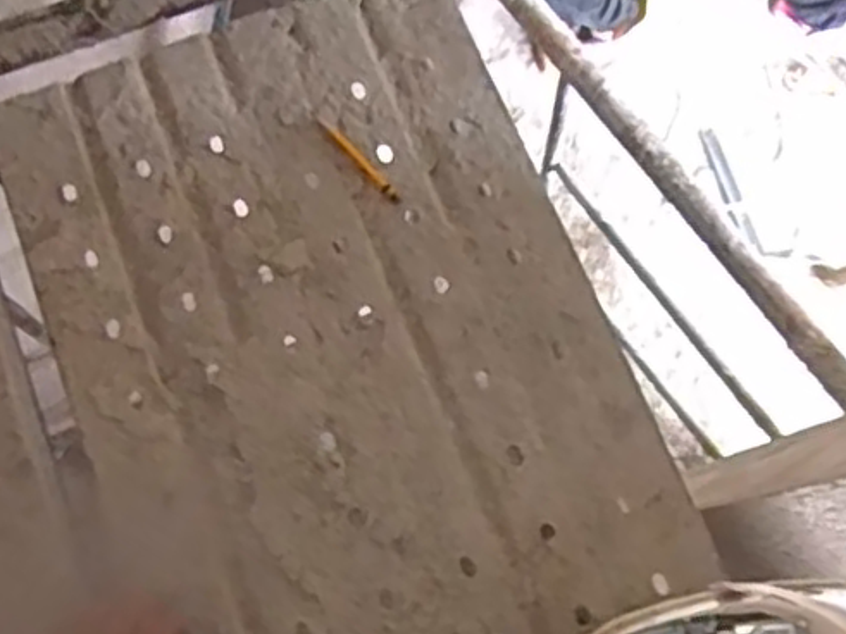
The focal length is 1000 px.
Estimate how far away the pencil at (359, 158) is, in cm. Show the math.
Opposite edges: (321, 122), (398, 202)
True size across the view ≈ 9.0 cm
Size in the image = √((398 − 321)² + (202 − 122)²) = 111 px
Depth = focal length × true size / size in the image = 1000 × 9.0 / 111 = 81.1 cm
